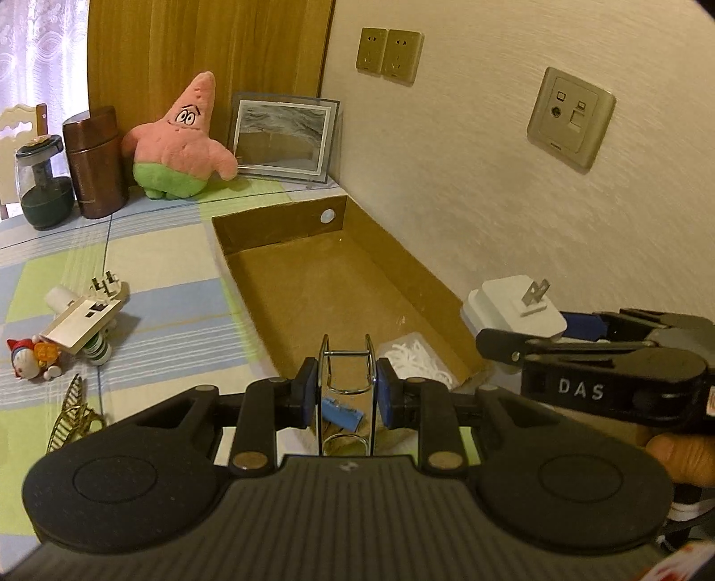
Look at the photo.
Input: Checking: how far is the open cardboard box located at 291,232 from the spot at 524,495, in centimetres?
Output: That's roughly 48.4 cm.
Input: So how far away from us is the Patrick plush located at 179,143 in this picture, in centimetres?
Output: 49.1 cm from the camera.
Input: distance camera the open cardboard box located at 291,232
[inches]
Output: 19.7 in, roughly.
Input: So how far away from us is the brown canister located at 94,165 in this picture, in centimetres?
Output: Estimated at 43.7 cm.
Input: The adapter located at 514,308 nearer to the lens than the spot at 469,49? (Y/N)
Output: Y.
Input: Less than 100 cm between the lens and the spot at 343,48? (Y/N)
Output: Y.
